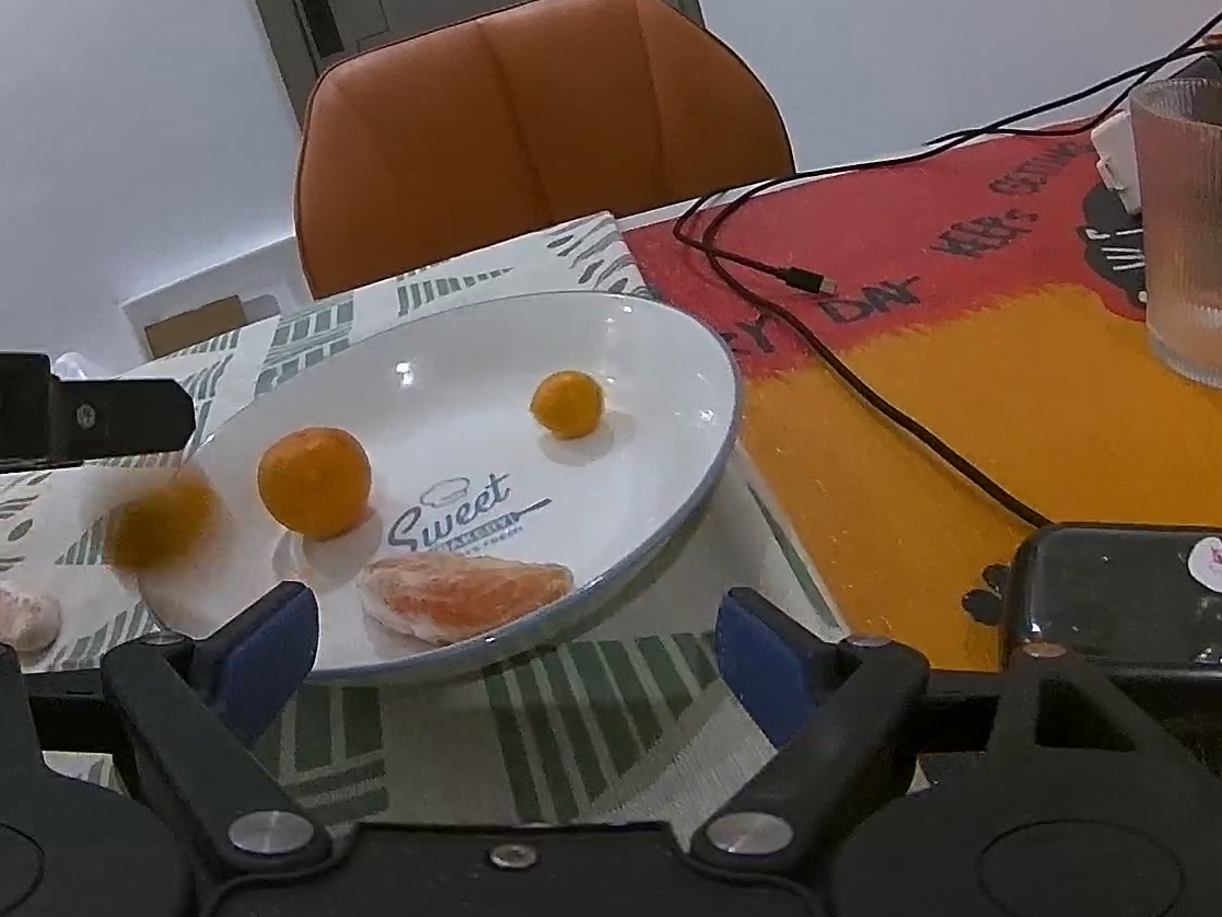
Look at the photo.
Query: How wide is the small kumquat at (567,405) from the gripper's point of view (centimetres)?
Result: 2.7
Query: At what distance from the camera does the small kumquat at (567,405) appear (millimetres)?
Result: 289
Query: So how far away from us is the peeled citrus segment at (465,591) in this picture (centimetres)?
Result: 21.4
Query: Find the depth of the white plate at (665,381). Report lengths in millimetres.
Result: 282
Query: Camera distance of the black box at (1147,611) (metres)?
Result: 0.140
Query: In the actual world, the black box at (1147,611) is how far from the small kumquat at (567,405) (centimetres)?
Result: 20.0
